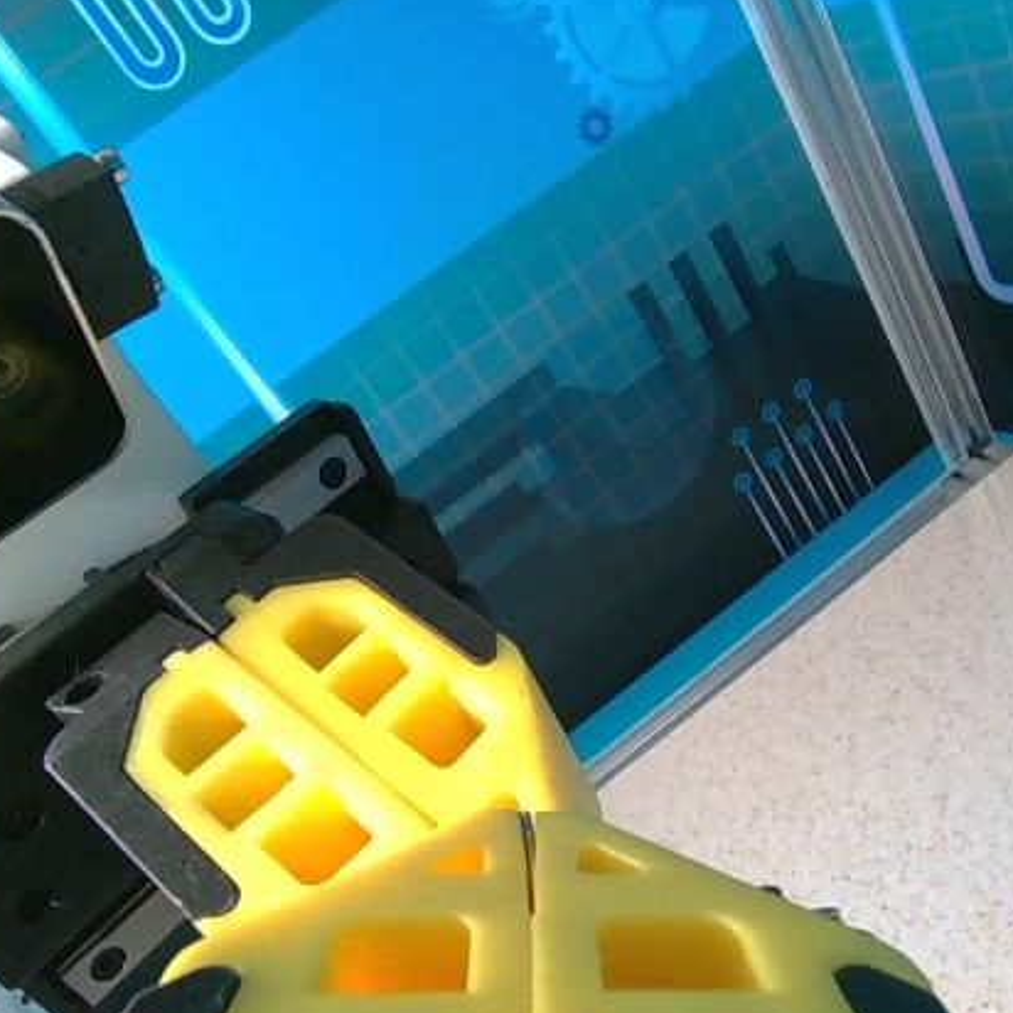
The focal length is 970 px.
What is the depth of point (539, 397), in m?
0.792
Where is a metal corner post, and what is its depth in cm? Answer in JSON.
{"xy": [940, 379], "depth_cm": 88.4}
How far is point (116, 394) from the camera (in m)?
0.135
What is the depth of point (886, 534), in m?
0.883
